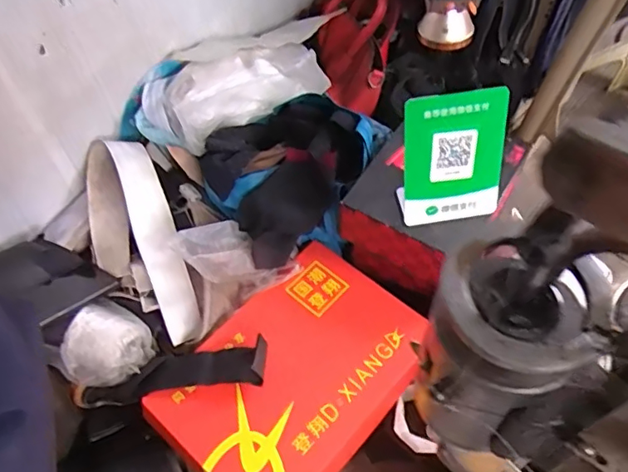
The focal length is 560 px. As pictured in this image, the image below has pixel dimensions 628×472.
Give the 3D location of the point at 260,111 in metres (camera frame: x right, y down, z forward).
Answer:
(-0.075, -0.175, 0.787)

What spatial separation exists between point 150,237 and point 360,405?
1.137 ft

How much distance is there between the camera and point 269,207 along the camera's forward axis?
71.2 cm

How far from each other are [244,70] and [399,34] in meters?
0.339

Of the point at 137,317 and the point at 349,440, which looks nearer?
the point at 349,440

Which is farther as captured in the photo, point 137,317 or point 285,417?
point 137,317

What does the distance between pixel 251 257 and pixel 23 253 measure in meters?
0.287

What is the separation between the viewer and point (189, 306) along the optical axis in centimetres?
71.4

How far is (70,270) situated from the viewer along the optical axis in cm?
74.0

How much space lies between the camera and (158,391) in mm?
648

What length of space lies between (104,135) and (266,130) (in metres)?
0.225

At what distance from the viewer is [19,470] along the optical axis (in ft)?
0.977

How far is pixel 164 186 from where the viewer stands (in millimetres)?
781

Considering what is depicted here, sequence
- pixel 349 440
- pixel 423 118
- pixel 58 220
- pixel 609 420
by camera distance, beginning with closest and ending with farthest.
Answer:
1. pixel 609 420
2. pixel 423 118
3. pixel 349 440
4. pixel 58 220

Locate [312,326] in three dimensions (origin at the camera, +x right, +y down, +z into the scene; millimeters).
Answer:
(-2, 113, 692)

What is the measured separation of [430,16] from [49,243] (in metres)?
0.580

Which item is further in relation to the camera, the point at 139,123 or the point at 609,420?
the point at 139,123

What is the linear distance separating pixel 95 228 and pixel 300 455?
0.392 meters

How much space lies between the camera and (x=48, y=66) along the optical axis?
2.206 feet

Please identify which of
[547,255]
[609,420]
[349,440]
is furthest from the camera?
[349,440]

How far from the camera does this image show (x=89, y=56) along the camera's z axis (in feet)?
2.366

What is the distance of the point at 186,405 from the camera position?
25.22 inches

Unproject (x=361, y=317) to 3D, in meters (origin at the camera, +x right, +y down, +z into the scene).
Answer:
(0.059, 0.100, 0.689)
